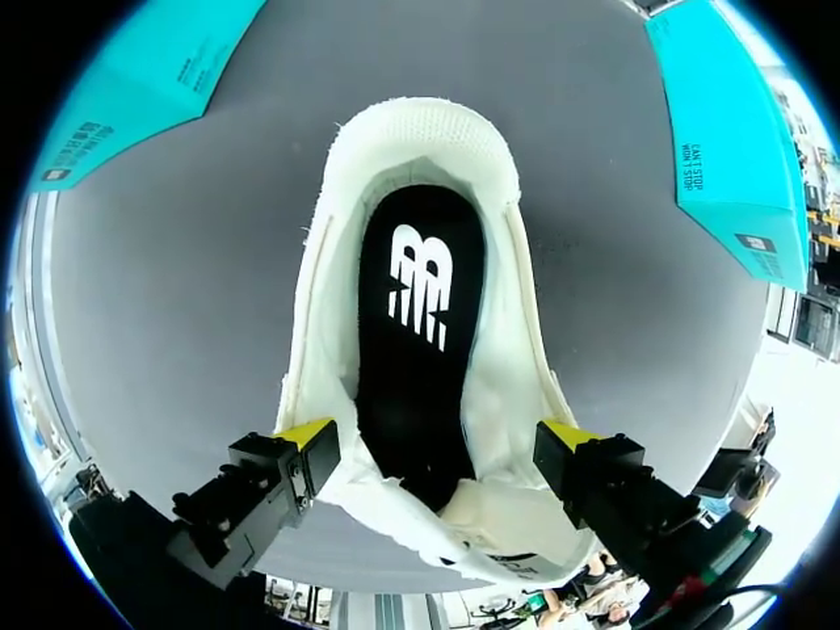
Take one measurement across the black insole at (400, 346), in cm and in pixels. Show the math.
Real span ≈ 5.5 cm
Edge pixels: (359, 344), (470, 350)
Apparent span = sqrt((470 - 359)^2 + (350 - 344)^2) = 111 px
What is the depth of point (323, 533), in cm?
22.7
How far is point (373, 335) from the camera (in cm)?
13.2
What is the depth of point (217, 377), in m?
0.163
